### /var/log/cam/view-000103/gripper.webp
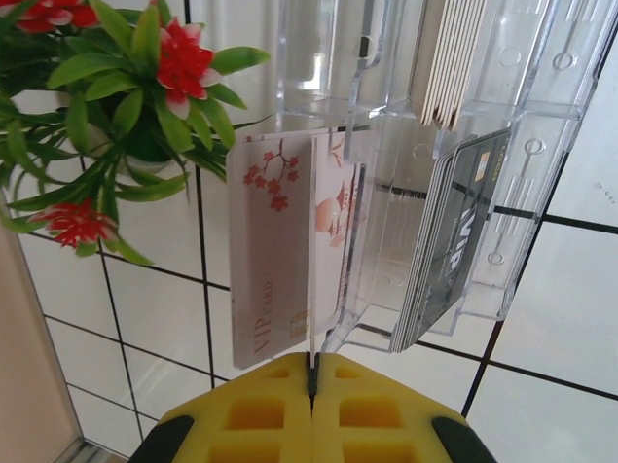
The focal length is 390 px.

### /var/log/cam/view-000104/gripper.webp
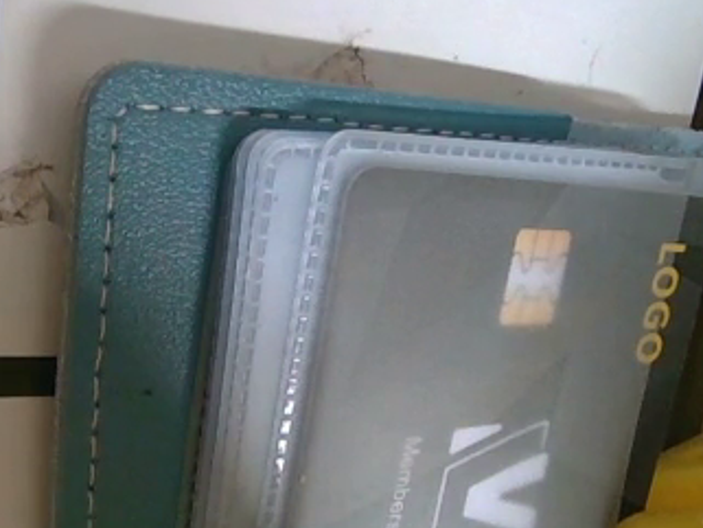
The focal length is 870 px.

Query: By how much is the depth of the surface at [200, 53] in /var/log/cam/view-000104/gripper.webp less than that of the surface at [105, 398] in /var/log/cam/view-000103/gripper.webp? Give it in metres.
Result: 0.341 m
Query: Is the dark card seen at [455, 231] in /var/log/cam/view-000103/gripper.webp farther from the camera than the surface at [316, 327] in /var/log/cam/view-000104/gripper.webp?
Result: yes
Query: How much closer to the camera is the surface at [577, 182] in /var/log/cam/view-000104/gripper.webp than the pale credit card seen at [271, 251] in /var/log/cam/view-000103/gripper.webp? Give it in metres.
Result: 0.025 m
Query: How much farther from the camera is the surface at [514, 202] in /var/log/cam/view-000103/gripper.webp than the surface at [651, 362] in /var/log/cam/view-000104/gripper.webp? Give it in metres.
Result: 0.077 m
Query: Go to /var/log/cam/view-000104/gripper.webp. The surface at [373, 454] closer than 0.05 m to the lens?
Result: no
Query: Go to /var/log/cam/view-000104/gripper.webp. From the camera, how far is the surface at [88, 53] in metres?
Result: 0.075 m
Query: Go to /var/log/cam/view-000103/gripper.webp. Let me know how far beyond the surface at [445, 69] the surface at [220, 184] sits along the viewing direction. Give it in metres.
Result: 0.156 m
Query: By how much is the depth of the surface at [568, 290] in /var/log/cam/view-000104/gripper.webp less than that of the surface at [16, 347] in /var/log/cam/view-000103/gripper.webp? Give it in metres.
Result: 0.306 m
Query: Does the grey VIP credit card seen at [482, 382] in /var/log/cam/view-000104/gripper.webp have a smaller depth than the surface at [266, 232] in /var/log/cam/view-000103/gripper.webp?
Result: yes
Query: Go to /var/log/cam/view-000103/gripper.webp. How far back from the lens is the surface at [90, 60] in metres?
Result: 0.115 m
